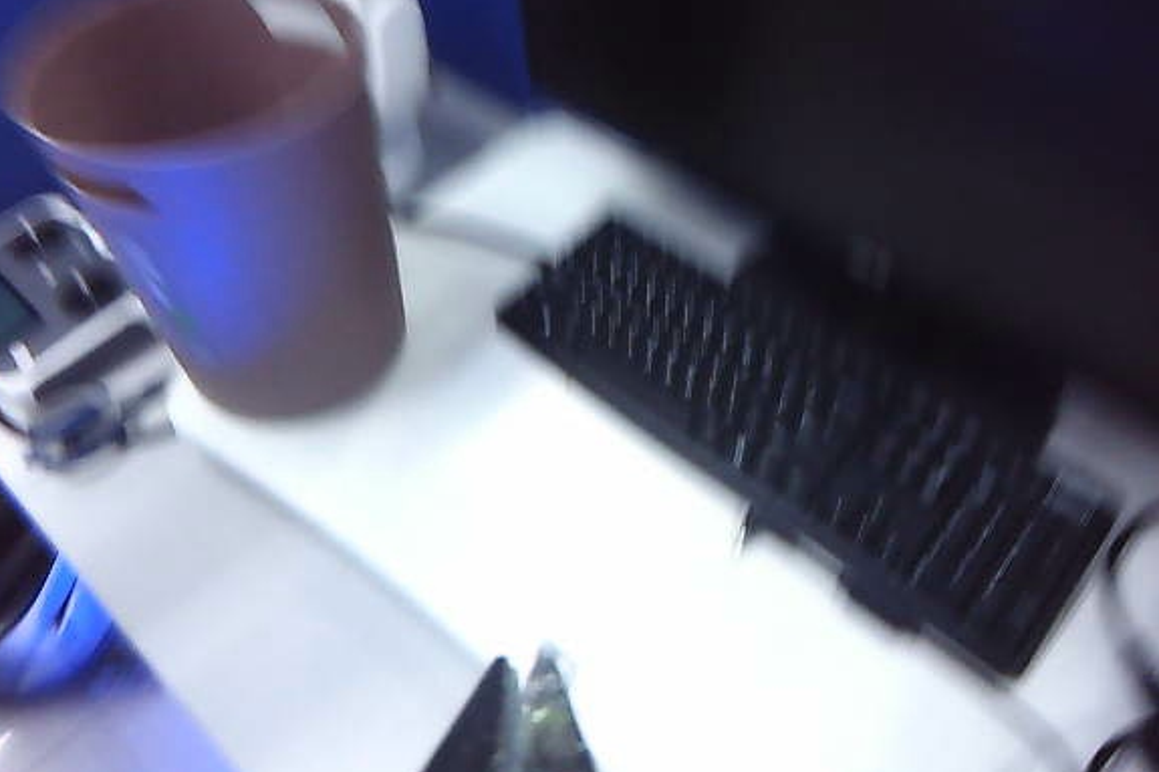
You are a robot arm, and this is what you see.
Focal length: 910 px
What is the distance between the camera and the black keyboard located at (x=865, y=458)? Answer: I'd estimate 63.3 cm.
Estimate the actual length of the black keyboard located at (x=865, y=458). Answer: Around 44.3 cm, longest side.
